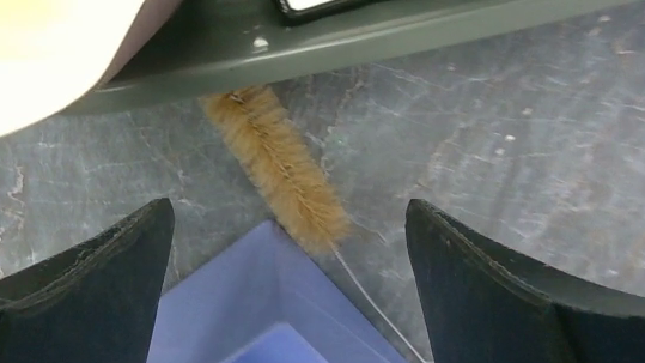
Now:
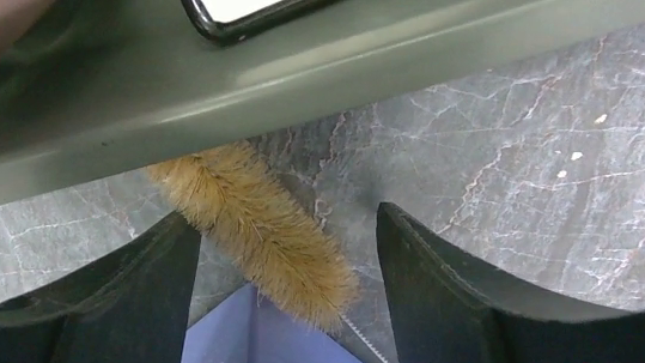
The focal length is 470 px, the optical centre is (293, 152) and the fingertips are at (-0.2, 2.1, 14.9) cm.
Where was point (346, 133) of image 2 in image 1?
[349, 107]
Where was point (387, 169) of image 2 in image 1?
[376, 138]
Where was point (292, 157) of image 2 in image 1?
[308, 123]
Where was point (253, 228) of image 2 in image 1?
[279, 169]
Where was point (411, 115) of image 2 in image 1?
[395, 98]
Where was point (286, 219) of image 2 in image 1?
[303, 166]
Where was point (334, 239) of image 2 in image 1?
[334, 189]
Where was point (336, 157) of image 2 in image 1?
[340, 125]
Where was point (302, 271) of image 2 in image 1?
[311, 210]
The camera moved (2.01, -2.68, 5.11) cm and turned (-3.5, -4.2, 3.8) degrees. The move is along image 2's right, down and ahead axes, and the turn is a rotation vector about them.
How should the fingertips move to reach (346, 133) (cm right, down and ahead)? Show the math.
Match in image 1: (349, 107)
Lens distortion: small
With the camera's turn undone = (349, 107) rotated by (3.5, 4.2, -3.8) degrees = (381, 72)
Parallax in y = 72 − 133 = -61 px
Pixels from centre = 72 − 152 = -80 px
Depth = (focal length × move down − pixels from centre × move ahead) ÷ parallax = (470 × (-2.68) − (-80) × 5.11) ÷ (-61) = (-1259.6 − (-408.8)) ÷ (-61) = -850.8 ÷ (-61) = 13.9 cm
Right of the camera = (x − centre x) × depth ÷ focal length = (346 − 293) × 13.9 ÷ 470 = 1.6 cm
Down from the camera = (y − centre y) × depth ÷ focal length = (133 − 152) × 13.9 ÷ 470 = -0.6 cm
Offset = (right, down, depth) − fingertips = (1.6, -0.6, 13.9) − (-0.2, 2.1, 14.9) = (1.8, -2.7, -1.0) cm
Between the fingers? no
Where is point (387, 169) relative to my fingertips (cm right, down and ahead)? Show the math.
Match in image 1: (376, 138)
Lens distortion: small
With the camera's turn undone = (376, 138) rotated by (3.5, 4.2, -3.8) degrees = (410, 102)
Parallax in y = 102 − 169 = -67 px
Pixels from centre = 102 − 152 = -50 px
Depth = (focal length × move down − pixels from centre × move ahead) ÷ parallax = (470 × (-2.68) − (-50) × 5.11) ÷ (-67) = (-1259.6 − (-255.5)) ÷ (-67) = -1004.1 ÷ (-67) = 15.0 cm
Right of the camera = (x − centre x) × depth ÷ focal length = (387 − 293) × 15.0 ÷ 470 = 3.0 cm
Down from the camera = (y − centre y) × depth ÷ focal length = (169 − 152) × 15.0 ÷ 470 = 0.5 cm
Offset = (right, down, depth) − fingertips = (3.0, 0.5, 15.0) − (-0.2, 2.1, 14.9) = (3.2, -1.6, 0.1) cm
Between the fingers? maybe
